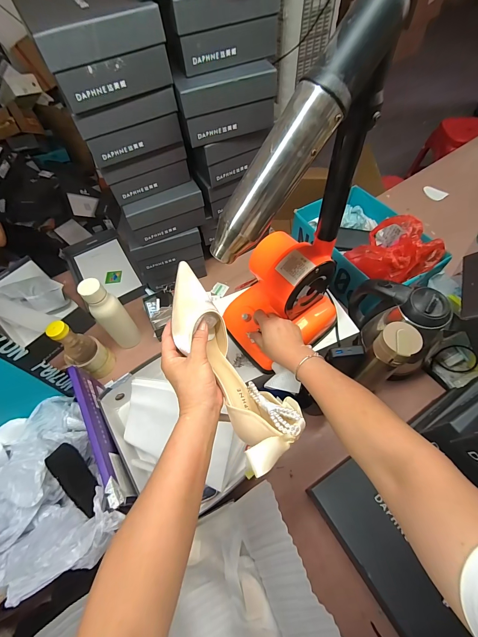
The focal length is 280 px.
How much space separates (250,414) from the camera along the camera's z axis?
1.064 feet

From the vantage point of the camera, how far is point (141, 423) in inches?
23.72

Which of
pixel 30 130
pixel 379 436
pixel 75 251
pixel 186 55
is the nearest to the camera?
pixel 379 436

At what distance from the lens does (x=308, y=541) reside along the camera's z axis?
534mm

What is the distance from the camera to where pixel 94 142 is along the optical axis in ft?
1.66

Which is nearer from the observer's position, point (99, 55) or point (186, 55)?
point (99, 55)

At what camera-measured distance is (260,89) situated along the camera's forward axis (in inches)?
20.23

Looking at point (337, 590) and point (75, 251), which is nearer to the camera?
point (337, 590)

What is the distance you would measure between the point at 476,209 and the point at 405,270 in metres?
0.58

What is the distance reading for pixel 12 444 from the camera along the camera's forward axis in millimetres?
574

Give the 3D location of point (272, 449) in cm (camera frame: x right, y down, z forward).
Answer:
(3.3, 13.1, 28.1)

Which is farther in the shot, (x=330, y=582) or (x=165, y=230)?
(x=165, y=230)

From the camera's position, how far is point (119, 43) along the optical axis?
0.42 meters

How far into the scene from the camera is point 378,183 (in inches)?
51.77

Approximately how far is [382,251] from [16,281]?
37.76 inches

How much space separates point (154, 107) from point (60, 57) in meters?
0.15

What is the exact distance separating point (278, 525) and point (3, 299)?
0.90m

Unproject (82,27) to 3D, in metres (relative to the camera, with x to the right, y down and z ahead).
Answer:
(-0.216, -0.402, 0.387)

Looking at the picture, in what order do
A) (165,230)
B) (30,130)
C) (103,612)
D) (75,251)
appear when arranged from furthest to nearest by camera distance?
(30,130)
(75,251)
(165,230)
(103,612)

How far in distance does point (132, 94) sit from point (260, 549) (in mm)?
768

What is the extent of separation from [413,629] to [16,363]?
28.84 inches

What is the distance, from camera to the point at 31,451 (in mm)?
487

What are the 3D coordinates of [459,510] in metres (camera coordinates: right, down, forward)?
(0.188, 0.164, 0.239)
